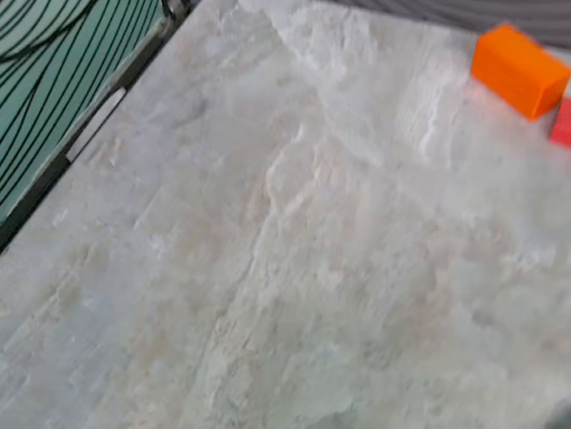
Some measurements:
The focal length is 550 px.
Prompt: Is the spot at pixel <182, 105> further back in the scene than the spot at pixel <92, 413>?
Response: Yep

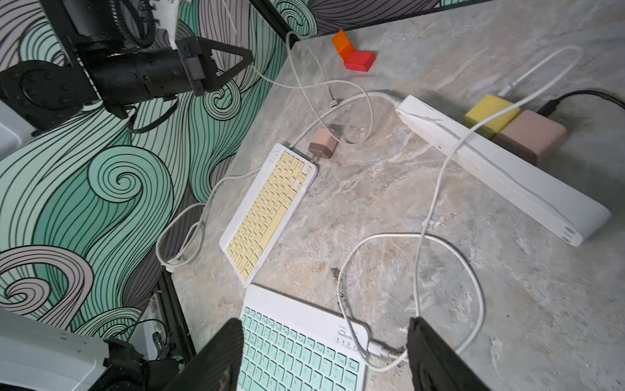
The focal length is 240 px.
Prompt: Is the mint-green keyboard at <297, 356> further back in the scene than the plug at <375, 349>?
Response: Yep

